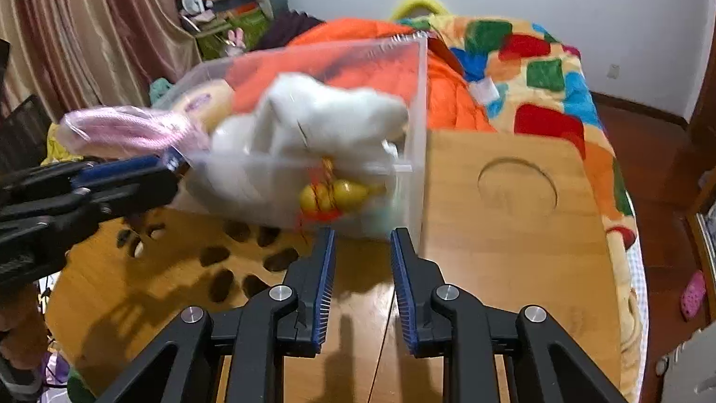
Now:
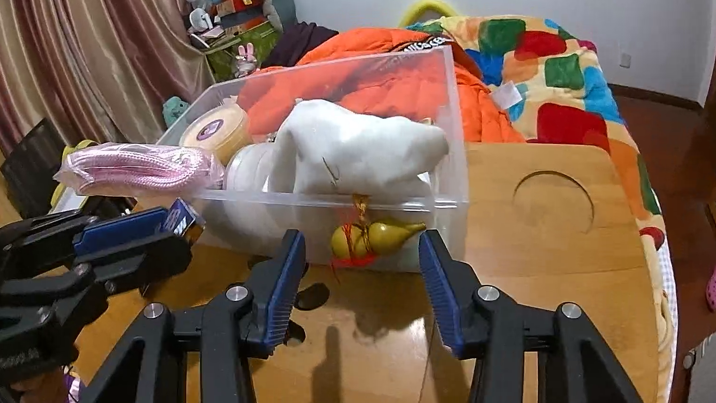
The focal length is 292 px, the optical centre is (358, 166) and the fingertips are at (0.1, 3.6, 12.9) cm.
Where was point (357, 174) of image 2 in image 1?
[326, 136]
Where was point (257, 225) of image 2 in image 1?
[236, 189]
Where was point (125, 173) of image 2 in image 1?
[119, 134]
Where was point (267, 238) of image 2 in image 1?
[243, 203]
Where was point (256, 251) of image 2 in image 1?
[232, 216]
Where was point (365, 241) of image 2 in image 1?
[331, 198]
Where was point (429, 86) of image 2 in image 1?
[408, 77]
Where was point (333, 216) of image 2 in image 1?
[304, 176]
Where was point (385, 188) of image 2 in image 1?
[350, 149]
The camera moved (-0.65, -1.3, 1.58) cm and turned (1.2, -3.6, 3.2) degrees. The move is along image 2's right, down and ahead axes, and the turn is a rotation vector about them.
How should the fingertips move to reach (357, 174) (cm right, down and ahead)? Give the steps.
Same point in image 1: (326, 136)
Lens distortion: small
Corrected for the turn = (326, 136) rotated by (-1.2, 3.6, -3.2) degrees = (343, 144)
Disparity in y = 144 - 174 = -30 px
Pixels from centre = 144 - 166 = -22 px
Depth = (focal length * move down - pixels from centre * move ahead) / disparity = (292 * (-1.3) - (-22) * 1.58) / (-30) = (-379.6 - (-34.76)) / (-30) = -344.84 / (-30) = 11.5 cm
Right of the camera = (x - centre x) * depth / focal length = (357 - 358) * 11.5 / 292 = 0.0 cm
Down from the camera = (y - centre y) * depth / focal length = (174 - 166) * 11.5 / 292 = 0.3 cm
Offset = (right, down, depth) - fingertips = (0.0, 0.3, 11.5) - (0.1, 3.6, 12.9) = (-0.1, -3.3, -1.4) cm
Between the fingers? no
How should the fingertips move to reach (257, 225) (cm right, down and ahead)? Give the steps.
Same point in image 1: (236, 189)
Lens distortion: too large to triangulate
Depth ~ 16.1 cm
Right of the camera ~ -5.9 cm
Down from the camera ~ 3.5 cm
Offset = (right, down, depth) - fingertips = (-5.9, 3.5, 16.1) - (0.1, 3.6, 12.9) = (-6.0, -0.1, 3.2) cm
Between the fingers? no
